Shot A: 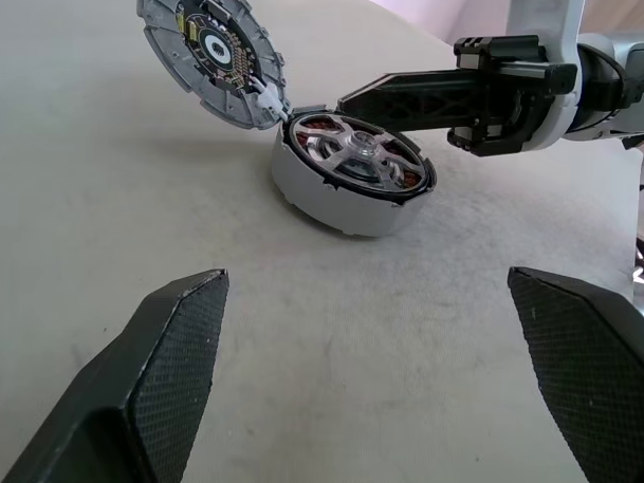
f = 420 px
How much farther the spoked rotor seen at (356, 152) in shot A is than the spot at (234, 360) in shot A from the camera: 7.0 cm.
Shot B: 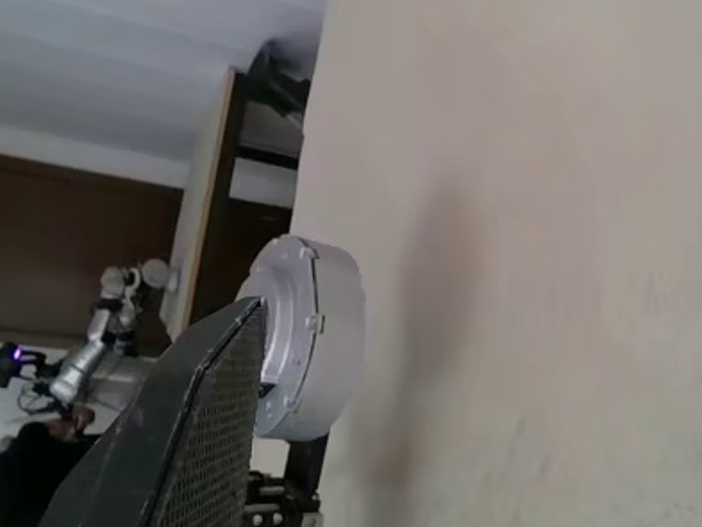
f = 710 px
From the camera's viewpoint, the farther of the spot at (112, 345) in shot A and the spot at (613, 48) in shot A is the spot at (613, 48) in shot A.
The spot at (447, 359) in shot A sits 17.4 cm from the camera.
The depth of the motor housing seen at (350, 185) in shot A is 19.6 cm.
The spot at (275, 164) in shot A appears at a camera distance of 21.5 cm.
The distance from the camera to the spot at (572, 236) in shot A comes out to 30.2 cm.
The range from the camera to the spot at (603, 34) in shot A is 23.3 cm.
